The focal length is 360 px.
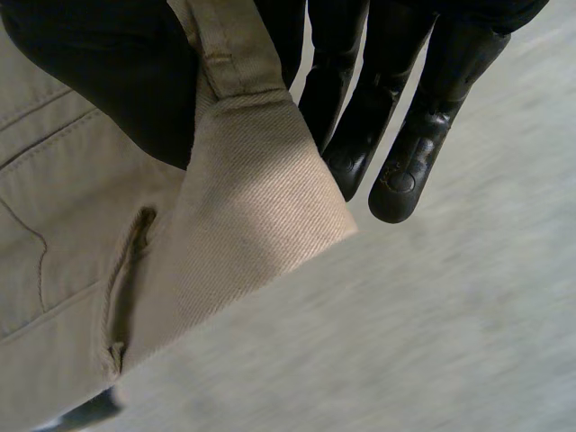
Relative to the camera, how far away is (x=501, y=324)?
1.784ft

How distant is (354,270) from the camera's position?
54.3 cm

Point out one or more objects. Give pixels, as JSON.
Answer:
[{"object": "waistband", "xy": [253, 180]}]

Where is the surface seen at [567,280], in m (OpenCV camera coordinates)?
(0.450, 0.107, 0.558)

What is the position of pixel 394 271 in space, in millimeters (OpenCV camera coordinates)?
(169, 90, 546)

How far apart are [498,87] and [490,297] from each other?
34.9cm

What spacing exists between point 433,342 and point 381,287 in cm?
11.4

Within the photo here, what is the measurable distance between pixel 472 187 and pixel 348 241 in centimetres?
22.1

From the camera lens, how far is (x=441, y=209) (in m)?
0.562

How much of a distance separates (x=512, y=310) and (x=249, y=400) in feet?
1.396

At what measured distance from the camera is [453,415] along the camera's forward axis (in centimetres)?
52.3

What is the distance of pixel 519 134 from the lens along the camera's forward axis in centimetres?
58.5

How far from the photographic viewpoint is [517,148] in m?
0.582

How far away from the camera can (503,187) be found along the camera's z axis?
0.572m

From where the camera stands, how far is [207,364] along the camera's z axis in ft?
1.695
